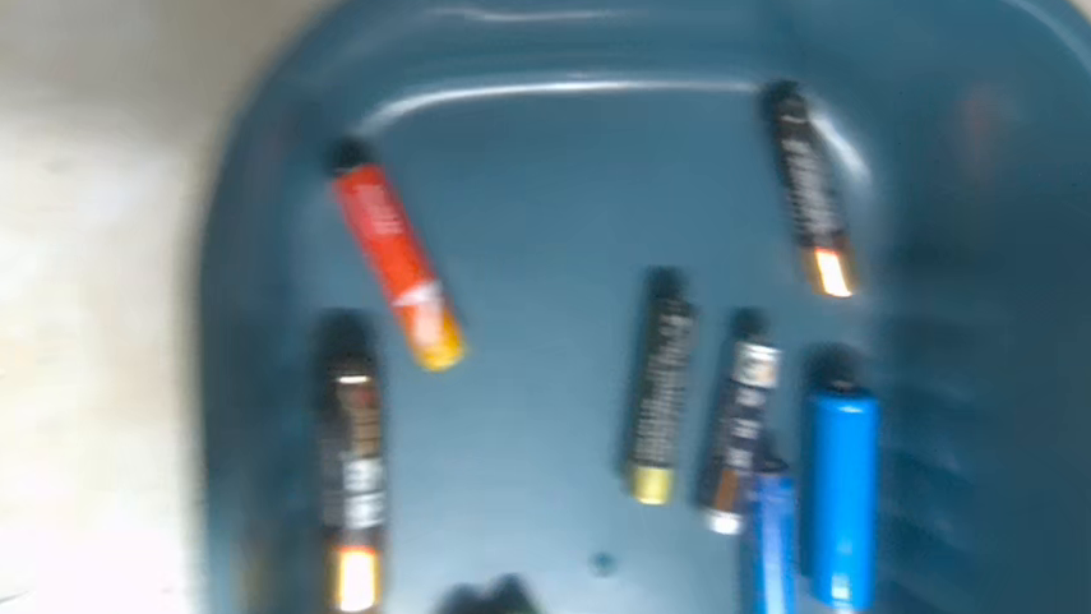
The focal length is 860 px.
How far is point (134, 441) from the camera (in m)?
0.182
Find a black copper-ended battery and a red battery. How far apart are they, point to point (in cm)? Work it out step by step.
Black copper-ended battery: pixel (819, 225), depth: about 19.7 cm
Red battery: pixel (377, 220), depth: about 17.8 cm
Difference in the image plane: about 9.9 cm
Depth difference = 19.7 - 17.8 = 1.9 cm
Distance = sqrt(difference in the image plane^2 + depth difference^2) = sqrt(9.9^2 + 1.9^2) = 10.1 cm
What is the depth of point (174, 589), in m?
0.187
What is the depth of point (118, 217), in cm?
17.6
